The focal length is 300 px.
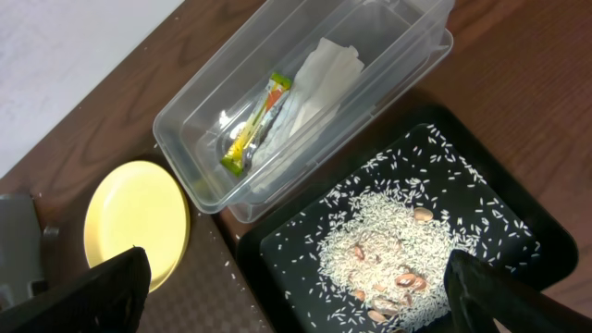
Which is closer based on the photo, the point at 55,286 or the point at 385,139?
the point at 385,139

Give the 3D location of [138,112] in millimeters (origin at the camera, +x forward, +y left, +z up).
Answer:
(476, 247, 84)

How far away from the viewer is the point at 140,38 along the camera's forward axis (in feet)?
1.612

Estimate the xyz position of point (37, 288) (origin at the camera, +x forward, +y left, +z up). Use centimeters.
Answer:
(45.5, 39.1, -18.8)

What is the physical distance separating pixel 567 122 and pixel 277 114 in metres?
0.290

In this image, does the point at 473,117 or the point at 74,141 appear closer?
the point at 473,117

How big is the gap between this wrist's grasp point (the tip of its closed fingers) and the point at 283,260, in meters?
0.272

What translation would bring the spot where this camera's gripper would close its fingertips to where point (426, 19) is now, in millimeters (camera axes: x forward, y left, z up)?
(153, -111, 156)

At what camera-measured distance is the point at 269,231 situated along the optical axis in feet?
1.197

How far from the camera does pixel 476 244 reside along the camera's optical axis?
0.947ft

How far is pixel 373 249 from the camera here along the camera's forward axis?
320 millimetres

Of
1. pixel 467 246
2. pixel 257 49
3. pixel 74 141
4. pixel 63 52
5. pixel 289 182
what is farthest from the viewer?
pixel 74 141

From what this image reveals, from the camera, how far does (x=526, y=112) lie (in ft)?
0.959

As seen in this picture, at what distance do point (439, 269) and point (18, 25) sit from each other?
0.589 meters

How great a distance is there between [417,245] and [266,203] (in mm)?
176

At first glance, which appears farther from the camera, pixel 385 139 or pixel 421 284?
pixel 385 139

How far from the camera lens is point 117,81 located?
503mm

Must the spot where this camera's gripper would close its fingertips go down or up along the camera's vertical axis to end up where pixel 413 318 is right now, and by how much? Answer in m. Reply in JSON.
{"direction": "down", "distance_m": 0.118}

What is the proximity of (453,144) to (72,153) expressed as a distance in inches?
23.03

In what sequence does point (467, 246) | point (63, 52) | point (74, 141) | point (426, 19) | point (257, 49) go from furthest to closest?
point (74, 141), point (63, 52), point (257, 49), point (467, 246), point (426, 19)

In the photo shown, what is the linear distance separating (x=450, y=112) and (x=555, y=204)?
0.126m

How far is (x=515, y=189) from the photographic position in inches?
11.06

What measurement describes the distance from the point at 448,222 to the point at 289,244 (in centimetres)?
17.4

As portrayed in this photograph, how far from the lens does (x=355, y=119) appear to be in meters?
0.338

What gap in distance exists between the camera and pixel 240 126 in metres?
0.388

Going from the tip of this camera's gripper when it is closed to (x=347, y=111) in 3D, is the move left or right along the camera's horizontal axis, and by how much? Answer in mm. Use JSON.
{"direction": "right", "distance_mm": 55}

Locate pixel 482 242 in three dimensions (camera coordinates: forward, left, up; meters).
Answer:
(0.287, -0.183, -0.075)
